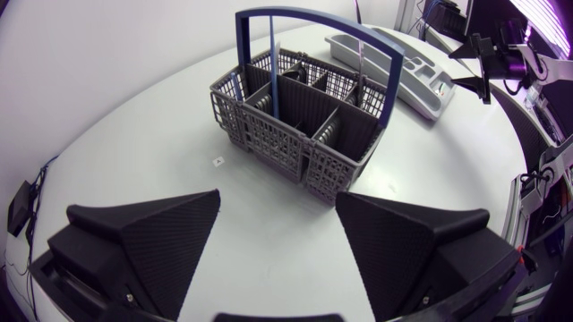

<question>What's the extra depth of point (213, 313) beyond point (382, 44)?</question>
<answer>The gap is 1.5 inches.</answer>
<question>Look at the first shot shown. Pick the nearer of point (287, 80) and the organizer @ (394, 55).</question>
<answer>It looks like the organizer @ (394, 55) is nearer.</answer>
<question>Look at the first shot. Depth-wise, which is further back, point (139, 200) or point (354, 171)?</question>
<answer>Point (139, 200) is deeper.</answer>
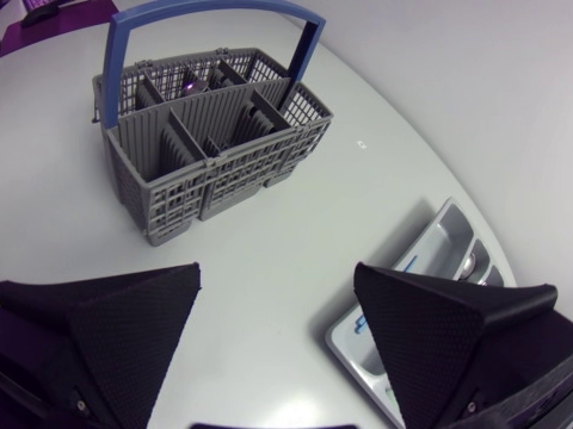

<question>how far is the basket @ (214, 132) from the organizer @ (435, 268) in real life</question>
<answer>About 15.6 inches.</answer>
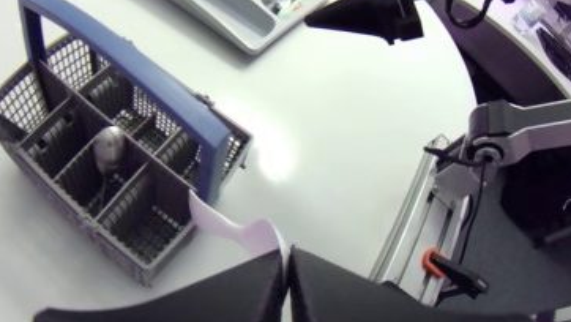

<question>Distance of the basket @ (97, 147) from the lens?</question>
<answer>Around 10.4 inches.</answer>
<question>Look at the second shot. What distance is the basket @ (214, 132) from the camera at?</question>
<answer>The camera is 11.3 inches from the basket @ (214, 132).</answer>
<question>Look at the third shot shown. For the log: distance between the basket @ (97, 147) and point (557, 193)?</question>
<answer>My estimate is 74.3 inches.</answer>
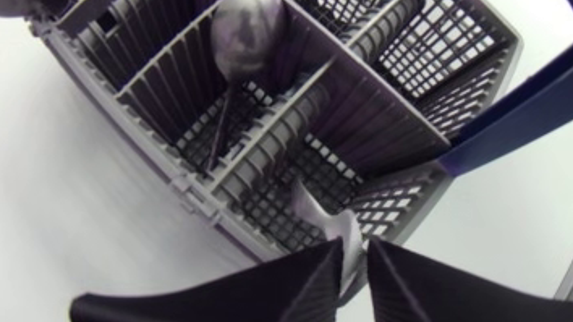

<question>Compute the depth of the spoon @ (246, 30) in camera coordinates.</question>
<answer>5.2 inches or so.</answer>
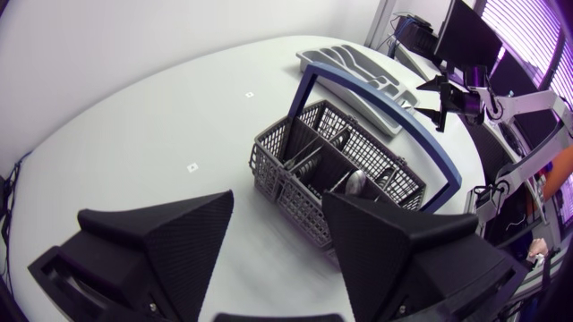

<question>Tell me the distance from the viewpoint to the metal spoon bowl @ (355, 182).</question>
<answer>That's 8.9 inches.</answer>
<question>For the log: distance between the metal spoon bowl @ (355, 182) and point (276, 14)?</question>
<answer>About 28.5 inches apart.</answer>
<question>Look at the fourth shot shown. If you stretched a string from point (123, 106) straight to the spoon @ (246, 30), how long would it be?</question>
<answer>That's roughly 2.1 inches.</answer>
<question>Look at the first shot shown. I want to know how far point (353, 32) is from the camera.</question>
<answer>Its depth is about 6.1 inches.</answer>
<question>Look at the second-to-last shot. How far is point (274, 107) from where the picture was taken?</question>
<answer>Roughly 5.5 inches.</answer>
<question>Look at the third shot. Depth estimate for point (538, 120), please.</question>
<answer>It's roughly 14.6 inches from the lens.</answer>
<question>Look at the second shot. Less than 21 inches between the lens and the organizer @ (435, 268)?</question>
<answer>yes</answer>
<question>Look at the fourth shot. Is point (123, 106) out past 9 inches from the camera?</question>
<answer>no</answer>
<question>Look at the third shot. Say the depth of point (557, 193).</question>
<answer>54.9 inches from the camera.</answer>
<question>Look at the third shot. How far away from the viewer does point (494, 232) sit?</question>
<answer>It's about 61.8 inches away.</answer>
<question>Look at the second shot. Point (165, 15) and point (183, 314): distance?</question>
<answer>Close to 6.7 inches.</answer>
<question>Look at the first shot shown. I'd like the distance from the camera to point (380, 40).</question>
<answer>Close to 5.7 inches.</answer>
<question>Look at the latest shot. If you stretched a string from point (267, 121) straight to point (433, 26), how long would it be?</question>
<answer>Around 83.3 inches, point to point.</answer>
